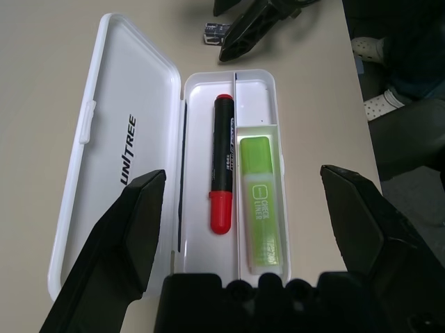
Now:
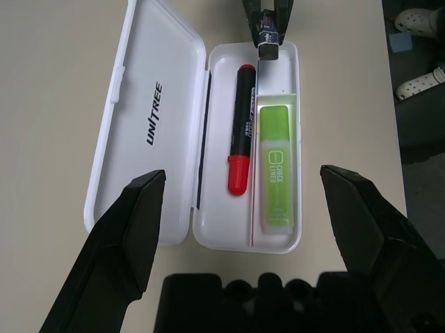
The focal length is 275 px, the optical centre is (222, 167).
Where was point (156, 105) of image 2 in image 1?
[130, 140]
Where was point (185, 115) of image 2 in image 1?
[161, 149]
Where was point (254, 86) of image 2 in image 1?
[232, 116]
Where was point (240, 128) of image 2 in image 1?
[221, 162]
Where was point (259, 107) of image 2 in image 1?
[239, 138]
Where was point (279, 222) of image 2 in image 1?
[268, 261]
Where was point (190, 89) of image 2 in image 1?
[165, 120]
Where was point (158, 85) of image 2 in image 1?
[131, 118]
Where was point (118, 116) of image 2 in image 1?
[88, 157]
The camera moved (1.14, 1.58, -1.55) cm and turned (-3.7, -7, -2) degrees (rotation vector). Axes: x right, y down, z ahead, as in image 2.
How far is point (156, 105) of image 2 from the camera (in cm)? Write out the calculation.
Match in image 1: (130, 140)
Lens distortion: small
Without the rotation = (130, 140) rotated by (3.7, 7, 2) degrees = (167, 121)
Disparity in y = 121 − 105 = 16 px
Pixels from centre = 121 − 167 = -46 px
Depth = (focal length × move down − pixels from centre × move ahead) / disparity = (275 × 1.58 − (-46) × (-1.55)) / 16 = (434.5 − 71.3) / 16 = 363.2 / 16 = 22.7 cm
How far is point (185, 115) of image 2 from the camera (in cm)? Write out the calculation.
Match in image 1: (161, 149)
Lens distortion: small
Without the rotation = (161, 149) rotated by (3.7, 7, 2) degrees = (196, 130)
Disparity in y = 130 − 115 = 15 px
Pixels from centre = 130 − 167 = -37 px
Depth = (focal length × move down − pixels from centre × move ahead) / disparity = (275 × 1.58 − (-37) × (-1.55)) / 15 = (434.5 − 57.35) / 15 = 377.15 / 15 = 25.1 cm
